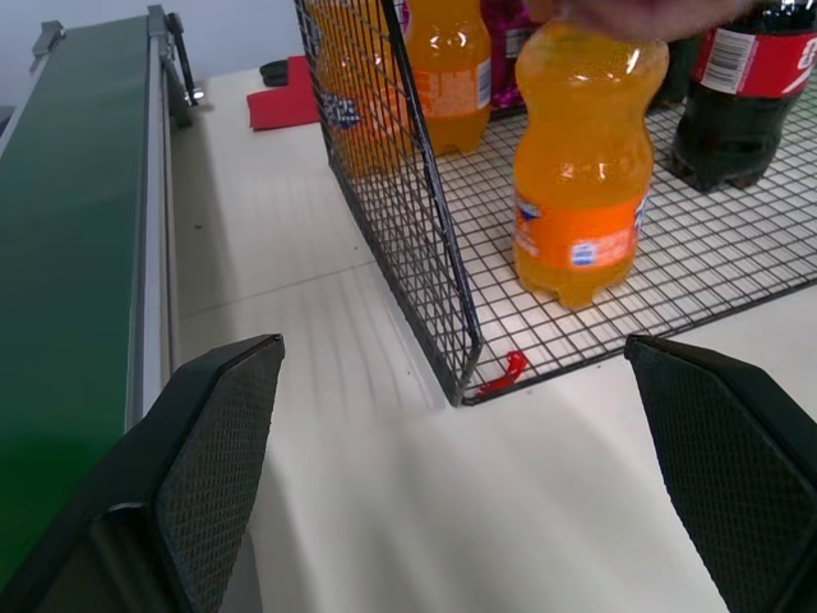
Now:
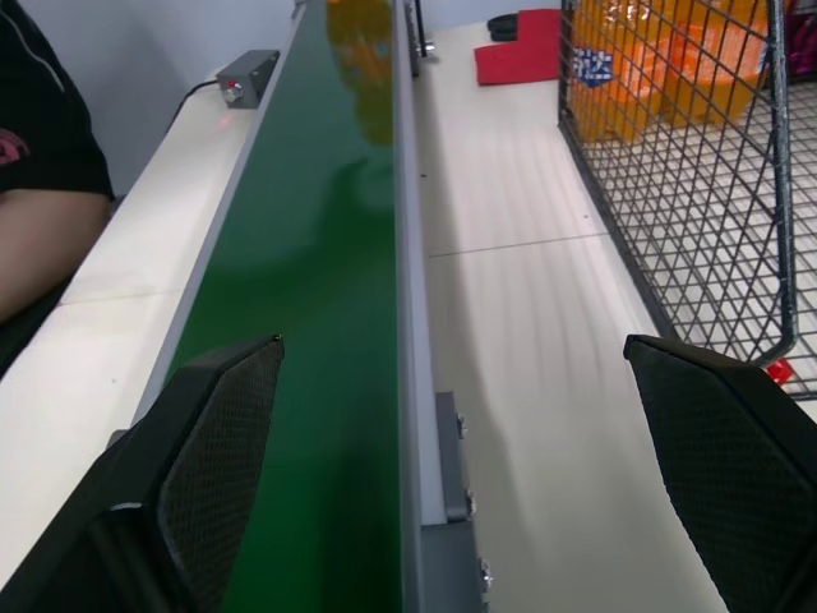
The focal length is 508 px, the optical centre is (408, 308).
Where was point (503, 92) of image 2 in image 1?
[277, 135]
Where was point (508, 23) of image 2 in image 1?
[279, 69]
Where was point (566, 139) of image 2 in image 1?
[337, 177]
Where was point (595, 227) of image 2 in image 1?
[364, 257]
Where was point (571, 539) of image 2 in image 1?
[351, 557]
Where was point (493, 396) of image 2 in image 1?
[273, 436]
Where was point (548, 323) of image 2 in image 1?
[324, 355]
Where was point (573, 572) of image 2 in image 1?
[354, 588]
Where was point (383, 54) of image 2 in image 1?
[133, 109]
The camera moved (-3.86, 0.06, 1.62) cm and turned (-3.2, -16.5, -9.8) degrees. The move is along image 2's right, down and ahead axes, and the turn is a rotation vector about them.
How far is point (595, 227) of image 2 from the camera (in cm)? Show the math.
Match in image 1: (364, 257)
Lens distortion: small
With the camera's turn undone = (364, 257) rotated by (3.2, 16.5, 9.8) degrees = (524, 233)
Shift in x = 524 - 595 = -71 px
Pixels from centre = 524 - 408 = 116 px
Depth = (focal length * move right - pixels from centre * move ahead) / shift = (508 * (-3.86) - 116 * 1.62) / (-71) = (-1960.88 - 187.92) / (-71) = -2148.8 / (-71) = 30.3 cm
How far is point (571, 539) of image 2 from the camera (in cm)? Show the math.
Match in image 1: (351, 557)
Lens distortion: small
With the camera's turn undone = (351, 557) rotated by (3.2, 16.5, 9.8) degrees = (459, 522)
Shift in x = 459 - 571 = -112 px
Pixels from centre = 459 - 408 = 51 px
Depth = (focal length * move right - pixels from centre * move ahead) / shift = (508 * (-3.86) - 51 * 1.62) / (-112) = (-1960.88 - 82.62) / (-112) = -2043.5 / (-112) = 18.2 cm
